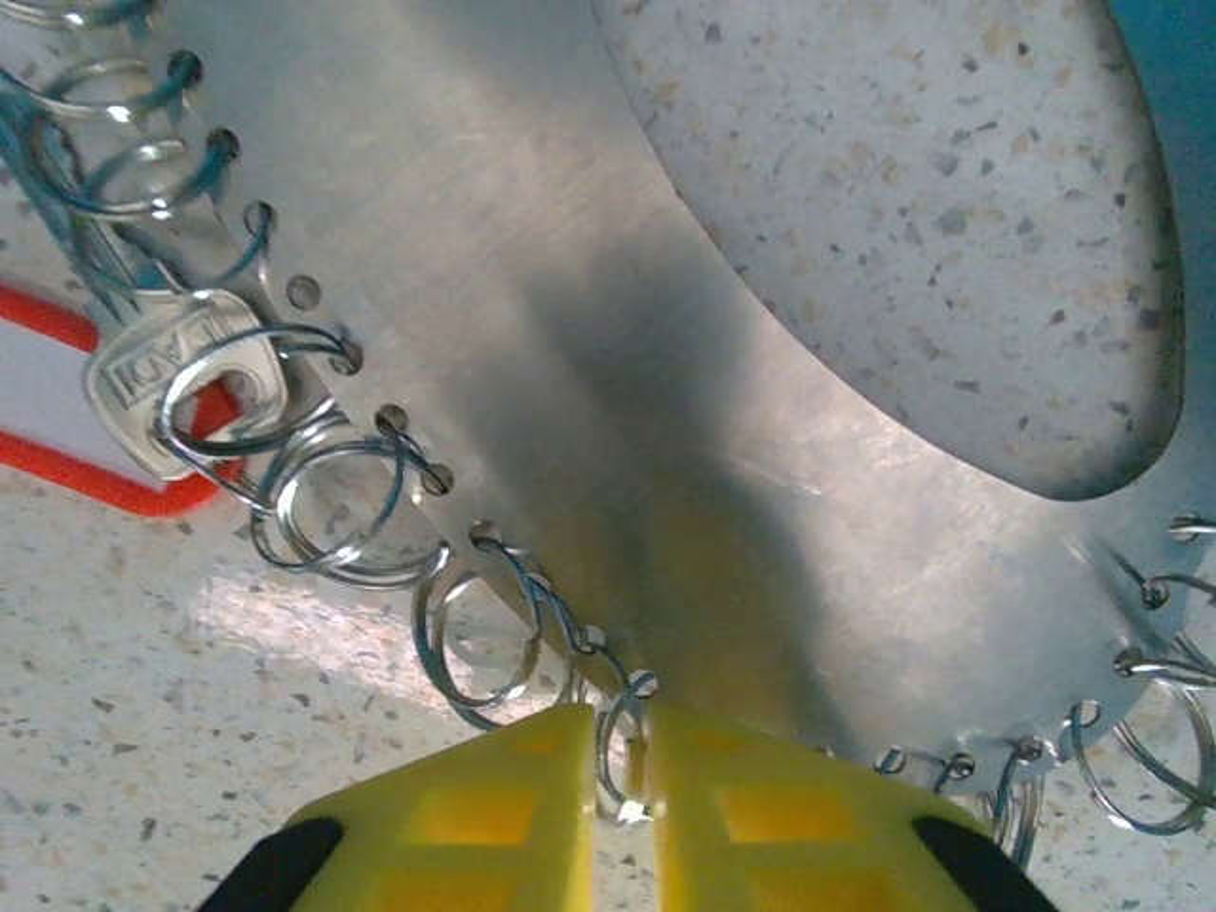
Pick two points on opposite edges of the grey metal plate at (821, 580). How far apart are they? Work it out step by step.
Real size: about 13.9 cm
Opposite edges: (241, 147), (1168, 634)
Apparent size = sqrt((1168 - 241)^2 + (634 - 147)^2) = 1047 px
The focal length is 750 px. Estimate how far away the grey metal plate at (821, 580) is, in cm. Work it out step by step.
Distance = focal length * real size / apparent size = 750 * 13.9 / 1047 = 10.0 cm
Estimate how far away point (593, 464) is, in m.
0.100
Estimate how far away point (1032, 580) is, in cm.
10.1
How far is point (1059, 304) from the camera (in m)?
0.095
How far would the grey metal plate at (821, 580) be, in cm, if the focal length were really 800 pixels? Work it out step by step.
Distance = focal length * real size / apparent size = 800 * 13.9 / 1047 = 10.6 cm
